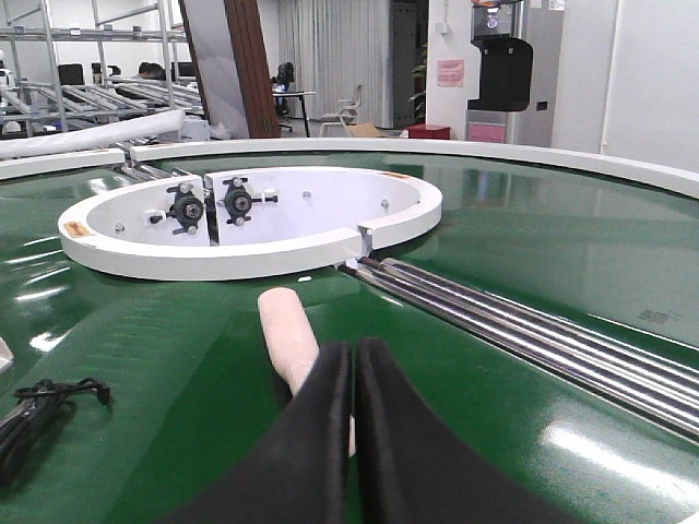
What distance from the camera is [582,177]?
123.6 cm

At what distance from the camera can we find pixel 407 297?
0.630 metres

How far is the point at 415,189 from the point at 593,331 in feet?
1.667

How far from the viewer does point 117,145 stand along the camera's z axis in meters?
1.932

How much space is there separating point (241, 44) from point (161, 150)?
65.3 cm

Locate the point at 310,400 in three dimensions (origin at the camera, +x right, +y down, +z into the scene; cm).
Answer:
(-0.7, 2.6, 9.0)

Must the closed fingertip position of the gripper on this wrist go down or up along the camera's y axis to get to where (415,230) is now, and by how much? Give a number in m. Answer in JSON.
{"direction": "up", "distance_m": 0.050}

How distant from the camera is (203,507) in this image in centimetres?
6.0

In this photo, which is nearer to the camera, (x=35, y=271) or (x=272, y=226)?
(x=35, y=271)

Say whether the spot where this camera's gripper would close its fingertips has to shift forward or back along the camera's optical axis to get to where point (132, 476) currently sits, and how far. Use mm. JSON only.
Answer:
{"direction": "forward", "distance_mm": 245}

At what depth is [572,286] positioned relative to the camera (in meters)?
0.652

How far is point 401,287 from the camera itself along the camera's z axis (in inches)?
25.88

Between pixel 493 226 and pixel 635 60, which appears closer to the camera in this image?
pixel 493 226

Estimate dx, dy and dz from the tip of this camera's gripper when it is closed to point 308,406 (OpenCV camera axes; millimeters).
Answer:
(-7, -4, -33)

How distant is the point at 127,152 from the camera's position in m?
1.569

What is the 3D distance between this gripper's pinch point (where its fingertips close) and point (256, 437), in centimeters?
31.0

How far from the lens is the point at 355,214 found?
117.3 centimetres

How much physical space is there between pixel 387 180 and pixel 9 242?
0.677 metres

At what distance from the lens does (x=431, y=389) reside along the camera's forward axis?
1.486ft

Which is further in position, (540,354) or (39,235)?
(39,235)

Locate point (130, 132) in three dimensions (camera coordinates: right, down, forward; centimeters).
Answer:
(-78.0, -39.7, 193.0)

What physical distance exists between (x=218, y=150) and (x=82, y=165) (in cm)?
39.0

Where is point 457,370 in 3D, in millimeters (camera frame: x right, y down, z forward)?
(94, 112, 479)

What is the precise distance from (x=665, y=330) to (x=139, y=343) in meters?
0.523

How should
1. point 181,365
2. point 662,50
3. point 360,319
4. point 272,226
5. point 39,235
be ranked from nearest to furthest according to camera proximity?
1. point 181,365
2. point 360,319
3. point 39,235
4. point 272,226
5. point 662,50

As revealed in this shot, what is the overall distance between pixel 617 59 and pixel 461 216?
2.862 metres

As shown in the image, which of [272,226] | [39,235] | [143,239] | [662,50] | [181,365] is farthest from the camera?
[662,50]
